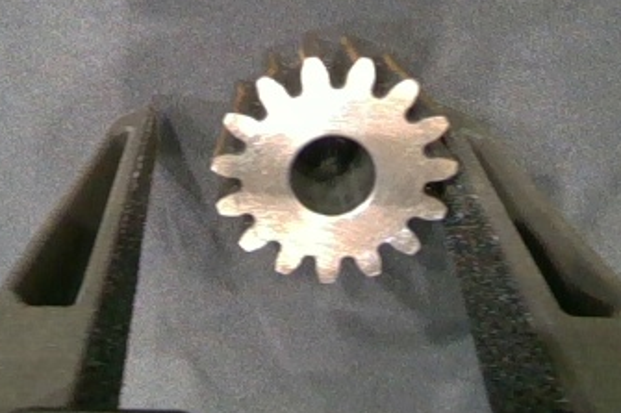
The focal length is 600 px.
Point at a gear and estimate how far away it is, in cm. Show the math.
Pixel: (332, 169)
Edge pixels: (320, 60), (346, 256)
Apparent size = √((346 − 320)² + (256 − 60)²) = 198 px
True size ≈ 3.8 cm
Depth = focal length × true size / apparent size = 600 × 3.8 / 198 = 11.5 cm
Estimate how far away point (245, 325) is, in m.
0.143
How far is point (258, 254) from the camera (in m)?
0.136
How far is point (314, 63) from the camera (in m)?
0.103
